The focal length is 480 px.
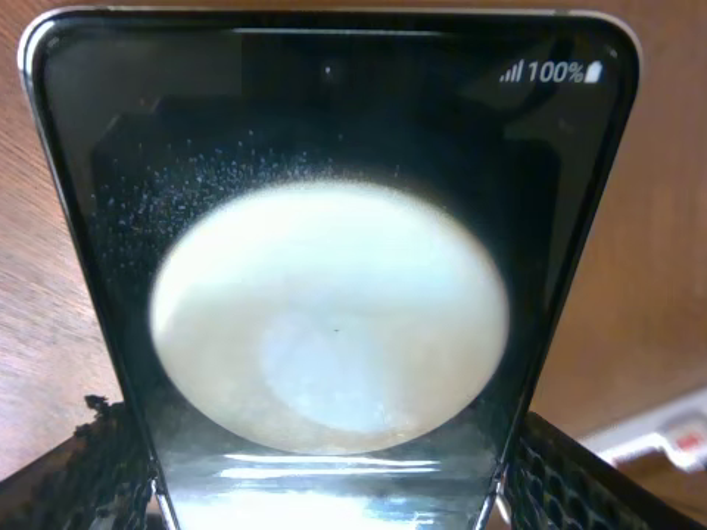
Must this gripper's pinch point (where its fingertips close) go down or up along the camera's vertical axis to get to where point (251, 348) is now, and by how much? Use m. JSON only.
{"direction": "up", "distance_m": 0.021}

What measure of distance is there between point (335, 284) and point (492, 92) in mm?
33

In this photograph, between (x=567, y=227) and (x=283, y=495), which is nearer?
(x=567, y=227)

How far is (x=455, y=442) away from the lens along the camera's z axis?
3.50 inches

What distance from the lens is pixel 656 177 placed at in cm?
24.1

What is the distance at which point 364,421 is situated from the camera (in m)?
0.086

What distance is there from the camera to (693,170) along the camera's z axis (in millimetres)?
244

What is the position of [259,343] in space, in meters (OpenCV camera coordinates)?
(-0.015, 0.013, 0.076)

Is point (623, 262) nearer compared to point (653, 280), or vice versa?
point (623, 262)

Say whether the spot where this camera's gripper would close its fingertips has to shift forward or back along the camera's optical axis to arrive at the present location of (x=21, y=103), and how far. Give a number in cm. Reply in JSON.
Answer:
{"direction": "forward", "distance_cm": 4.7}

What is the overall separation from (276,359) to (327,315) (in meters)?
0.012

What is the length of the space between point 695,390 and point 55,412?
604 mm

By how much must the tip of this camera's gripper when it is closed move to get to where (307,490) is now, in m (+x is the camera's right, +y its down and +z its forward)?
(-0.005, 0.012, 0.002)

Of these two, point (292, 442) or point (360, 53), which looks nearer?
point (360, 53)

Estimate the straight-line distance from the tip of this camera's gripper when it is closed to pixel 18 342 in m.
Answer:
0.198

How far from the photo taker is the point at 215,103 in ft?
0.193

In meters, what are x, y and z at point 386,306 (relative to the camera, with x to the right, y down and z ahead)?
(0.005, 0.006, 0.073)

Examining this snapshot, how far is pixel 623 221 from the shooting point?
0.861 feet

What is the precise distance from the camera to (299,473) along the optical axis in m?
0.094

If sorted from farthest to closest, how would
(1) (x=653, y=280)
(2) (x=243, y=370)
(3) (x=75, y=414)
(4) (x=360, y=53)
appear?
(1) (x=653, y=280)
(3) (x=75, y=414)
(2) (x=243, y=370)
(4) (x=360, y=53)

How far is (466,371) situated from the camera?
0.080m

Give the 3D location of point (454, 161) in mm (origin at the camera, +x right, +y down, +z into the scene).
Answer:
(13, -14, 63)

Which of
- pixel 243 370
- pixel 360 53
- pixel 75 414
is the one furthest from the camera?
pixel 75 414

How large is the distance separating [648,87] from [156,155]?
208mm

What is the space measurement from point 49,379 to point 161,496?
0.630 ft

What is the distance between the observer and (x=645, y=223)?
0.881 ft

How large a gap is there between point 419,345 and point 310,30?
0.048 metres
